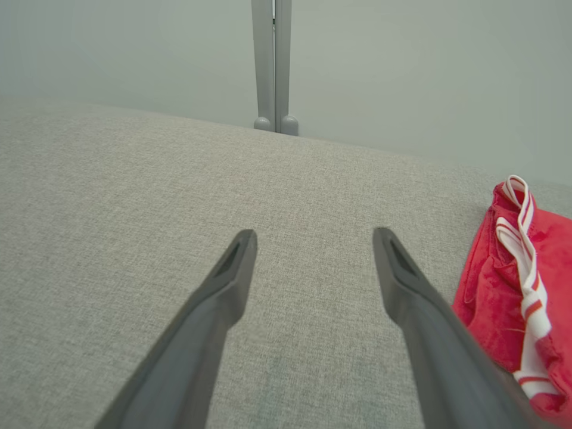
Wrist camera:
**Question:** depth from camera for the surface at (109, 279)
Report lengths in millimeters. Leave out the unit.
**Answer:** 195

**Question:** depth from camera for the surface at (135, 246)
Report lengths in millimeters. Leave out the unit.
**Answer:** 215

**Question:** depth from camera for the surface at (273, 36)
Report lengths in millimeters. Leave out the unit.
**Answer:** 560

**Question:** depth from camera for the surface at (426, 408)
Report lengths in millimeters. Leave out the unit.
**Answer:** 61

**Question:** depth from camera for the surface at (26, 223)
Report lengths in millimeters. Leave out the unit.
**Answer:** 232

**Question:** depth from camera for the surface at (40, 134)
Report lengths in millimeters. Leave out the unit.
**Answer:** 338

